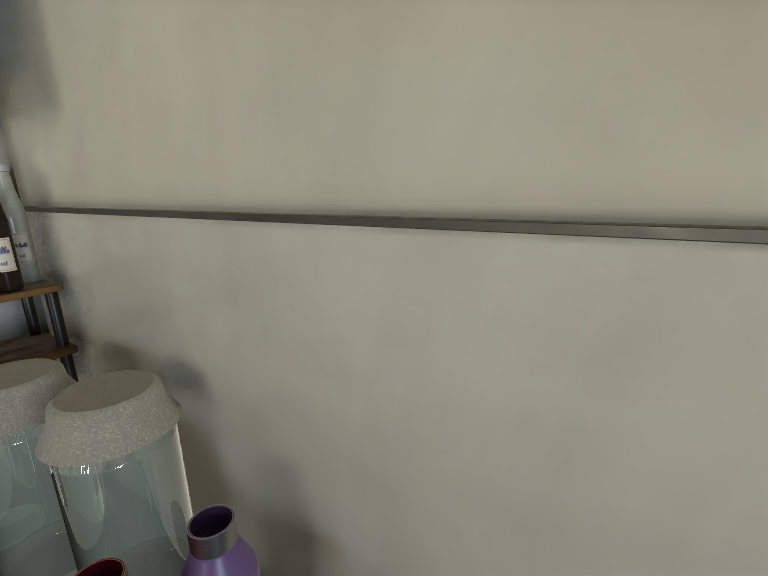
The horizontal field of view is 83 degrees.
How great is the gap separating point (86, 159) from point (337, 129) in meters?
0.456

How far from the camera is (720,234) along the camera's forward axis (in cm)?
23.1

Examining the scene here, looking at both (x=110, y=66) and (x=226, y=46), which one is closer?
(x=226, y=46)

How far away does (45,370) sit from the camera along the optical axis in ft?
1.816

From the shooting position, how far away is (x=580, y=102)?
0.262m

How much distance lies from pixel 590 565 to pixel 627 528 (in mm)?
48

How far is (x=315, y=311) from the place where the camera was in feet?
1.371

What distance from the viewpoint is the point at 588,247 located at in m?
0.271

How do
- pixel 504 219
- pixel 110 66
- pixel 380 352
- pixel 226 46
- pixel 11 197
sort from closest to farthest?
pixel 504 219, pixel 380 352, pixel 226 46, pixel 110 66, pixel 11 197

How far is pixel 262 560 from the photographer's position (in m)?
0.585

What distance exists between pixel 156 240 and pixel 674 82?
0.544m

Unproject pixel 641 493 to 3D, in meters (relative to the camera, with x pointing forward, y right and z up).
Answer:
(0.289, 0.172, -0.137)

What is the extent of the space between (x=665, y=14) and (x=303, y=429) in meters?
0.452

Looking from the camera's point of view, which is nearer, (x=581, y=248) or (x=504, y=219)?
(x=581, y=248)

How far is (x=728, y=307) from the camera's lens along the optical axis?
0.239 m

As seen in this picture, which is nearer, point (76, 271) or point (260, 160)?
point (260, 160)

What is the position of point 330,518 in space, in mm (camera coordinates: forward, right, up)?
(481, -60, -257)

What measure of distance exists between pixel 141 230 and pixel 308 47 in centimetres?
34.3

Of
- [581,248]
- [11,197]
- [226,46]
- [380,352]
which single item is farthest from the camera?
[11,197]

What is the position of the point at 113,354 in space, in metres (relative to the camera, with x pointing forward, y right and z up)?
(0.692, -0.434, -0.107)

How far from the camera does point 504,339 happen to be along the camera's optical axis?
12.47 inches

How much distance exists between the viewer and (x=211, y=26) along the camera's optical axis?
416 mm

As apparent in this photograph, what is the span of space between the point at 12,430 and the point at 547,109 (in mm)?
644
